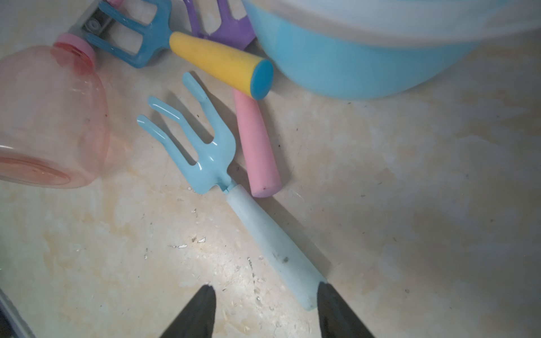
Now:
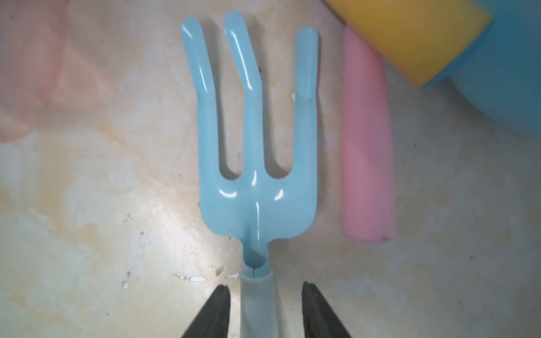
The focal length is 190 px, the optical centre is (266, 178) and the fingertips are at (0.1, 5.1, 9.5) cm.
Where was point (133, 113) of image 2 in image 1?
[141, 158]
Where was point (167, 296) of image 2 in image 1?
[167, 260]
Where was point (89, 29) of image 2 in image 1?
[119, 123]
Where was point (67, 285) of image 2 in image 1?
[118, 261]
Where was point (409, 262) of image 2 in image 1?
[313, 208]
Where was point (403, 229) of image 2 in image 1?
[303, 185]
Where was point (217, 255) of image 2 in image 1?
[191, 228]
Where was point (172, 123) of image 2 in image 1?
[159, 158]
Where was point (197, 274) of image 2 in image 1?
[182, 243]
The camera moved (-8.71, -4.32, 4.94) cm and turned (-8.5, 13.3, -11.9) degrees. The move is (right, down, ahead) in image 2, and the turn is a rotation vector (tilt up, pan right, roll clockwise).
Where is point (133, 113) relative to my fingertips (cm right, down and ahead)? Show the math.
Same point in image 1: (141, 158)
Lens distortion: small
Corrected for the turn = (141, 158) rotated by (8.5, -13.3, 11.9) degrees = (70, 83)
Parallax in x = 70 - 133 = -63 px
Pixels from centre = 70 - 266 = -196 px
Depth = (focal length * move right - pixels from centre * move ahead) / parallax = (190 * (-8.71) - (-196) * 4.94) / (-63) = (-1654.9 - (-968.24)) / (-63) = -686.66 / (-63) = 10.9 cm
Right of the camera ≈ -7.7 cm
Down from the camera ≈ -3.5 cm
Offset = (right, down, depth) - fingertips = (-7.7, -3.5, 10.9) - (0.1, 5.1, 9.5) = (-7.8, -8.6, 1.4) cm
Would the fingertips close on that exact spot? no
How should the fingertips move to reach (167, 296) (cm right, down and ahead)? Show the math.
Same point in image 1: (167, 260)
Lens distortion: small
Corrected for the turn = (167, 260) rotated by (8.5, -13.3, 11.9) degrees = (94, 210)
Parallax in y = 210 - 296 = -86 px
Pixels from centre = 210 - 178 = 32 px
Depth = (focal length * move down - pixels from centre * move ahead) / parallax = (190 * (-4.32) - 32 * 4.94) / (-86) = (-820.8 - 158.08) / (-86) = -978.88 / (-86) = 11.4 cm
Right of the camera ≈ -6.0 cm
Down from the camera ≈ 6.6 cm
Offset = (right, down, depth) - fingertips = (-6.0, 6.6, 11.4) - (0.1, 5.1, 9.5) = (-6.1, 1.5, 1.9) cm
Would the fingertips close on that exact spot? no
